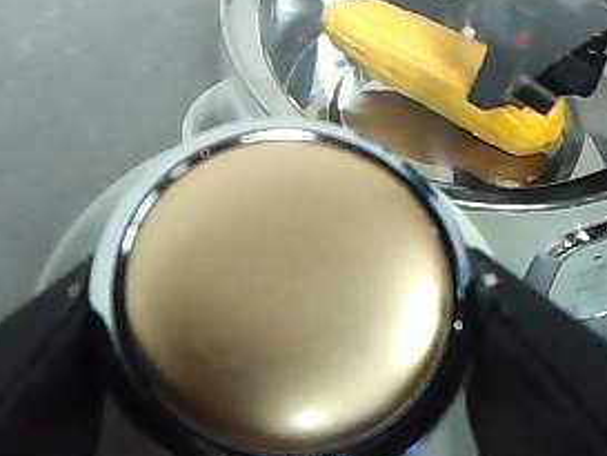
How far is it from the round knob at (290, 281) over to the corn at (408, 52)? Roughly 37.9 cm.
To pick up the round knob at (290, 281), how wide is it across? Roughly 3.5 cm.
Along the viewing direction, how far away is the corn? Roughly 47.9 cm.
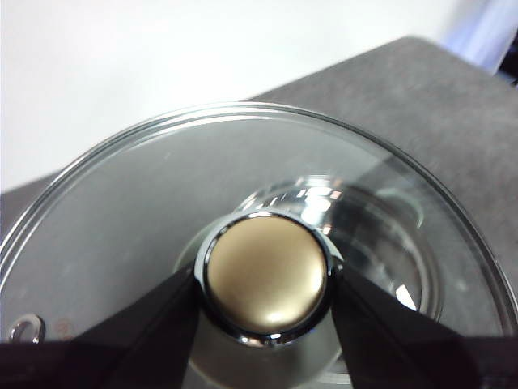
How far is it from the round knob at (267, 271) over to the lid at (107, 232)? Roughly 50.8 cm.
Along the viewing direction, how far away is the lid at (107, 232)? Roughly 55.4 cm.
